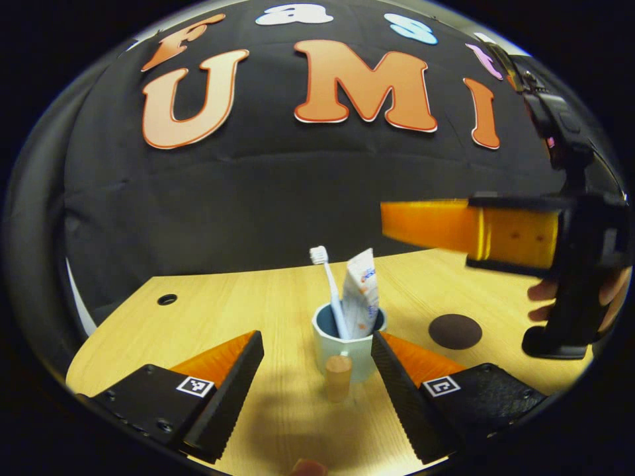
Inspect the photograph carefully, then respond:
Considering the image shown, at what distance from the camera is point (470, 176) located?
0.522 m

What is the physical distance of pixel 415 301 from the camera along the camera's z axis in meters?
0.377

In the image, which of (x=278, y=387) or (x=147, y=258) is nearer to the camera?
(x=278, y=387)

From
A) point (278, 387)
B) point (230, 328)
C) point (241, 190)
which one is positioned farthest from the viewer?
point (241, 190)

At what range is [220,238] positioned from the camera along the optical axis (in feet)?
1.709

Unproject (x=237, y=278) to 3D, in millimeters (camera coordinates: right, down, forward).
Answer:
(-218, 124, 534)

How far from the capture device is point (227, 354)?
9.8cm

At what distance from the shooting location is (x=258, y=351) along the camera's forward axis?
12.4cm

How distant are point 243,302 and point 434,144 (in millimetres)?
678

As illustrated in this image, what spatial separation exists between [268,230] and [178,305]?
0.314 m

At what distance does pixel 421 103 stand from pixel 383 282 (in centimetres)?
56.3

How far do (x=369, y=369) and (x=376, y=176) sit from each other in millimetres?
474

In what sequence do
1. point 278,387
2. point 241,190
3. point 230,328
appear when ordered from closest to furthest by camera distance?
1. point 278,387
2. point 230,328
3. point 241,190

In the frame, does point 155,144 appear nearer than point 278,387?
No

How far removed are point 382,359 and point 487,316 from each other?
33.2 cm

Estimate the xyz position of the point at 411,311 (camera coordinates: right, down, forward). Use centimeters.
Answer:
(17.8, 15.6, 35.1)

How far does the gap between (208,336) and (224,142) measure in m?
0.476

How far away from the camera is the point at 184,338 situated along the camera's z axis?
0.290 m

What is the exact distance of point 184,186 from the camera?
0.451 metres

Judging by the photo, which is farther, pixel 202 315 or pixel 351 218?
pixel 351 218

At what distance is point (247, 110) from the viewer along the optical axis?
1.299 ft

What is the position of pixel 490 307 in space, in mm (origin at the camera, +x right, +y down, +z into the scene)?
(350, 155, 297)

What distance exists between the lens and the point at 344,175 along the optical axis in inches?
19.46
